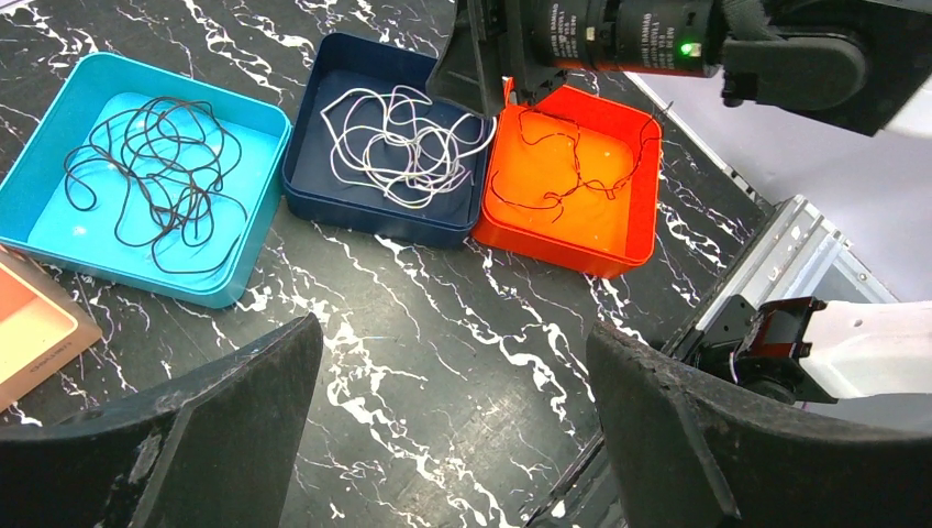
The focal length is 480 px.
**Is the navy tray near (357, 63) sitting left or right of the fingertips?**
Left, as far as I can tell.

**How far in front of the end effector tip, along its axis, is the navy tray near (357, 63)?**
41.4 centimeters or so.

